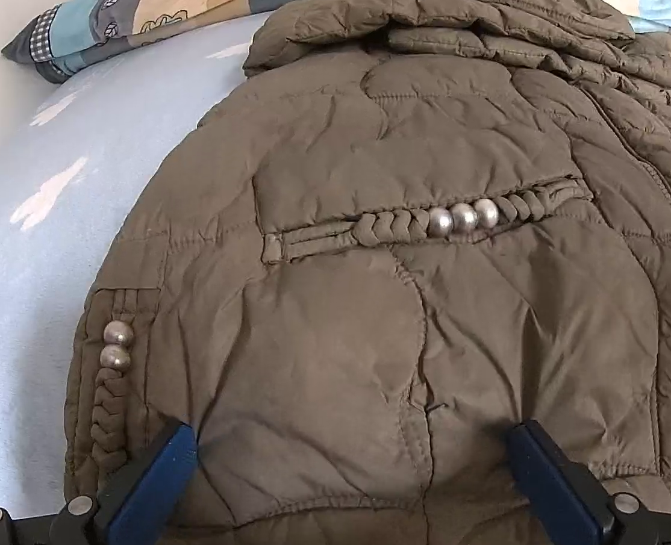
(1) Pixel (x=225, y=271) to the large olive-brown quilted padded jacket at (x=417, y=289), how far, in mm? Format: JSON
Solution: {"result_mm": 66}
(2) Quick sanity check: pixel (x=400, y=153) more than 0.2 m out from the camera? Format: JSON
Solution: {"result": false}
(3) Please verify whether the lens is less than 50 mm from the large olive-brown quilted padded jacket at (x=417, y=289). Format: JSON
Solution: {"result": false}
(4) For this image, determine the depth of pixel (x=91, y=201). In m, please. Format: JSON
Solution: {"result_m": 0.235}
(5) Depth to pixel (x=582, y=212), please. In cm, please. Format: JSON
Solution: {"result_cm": 12.6}
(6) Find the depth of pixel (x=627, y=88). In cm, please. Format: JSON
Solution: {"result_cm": 21.4}
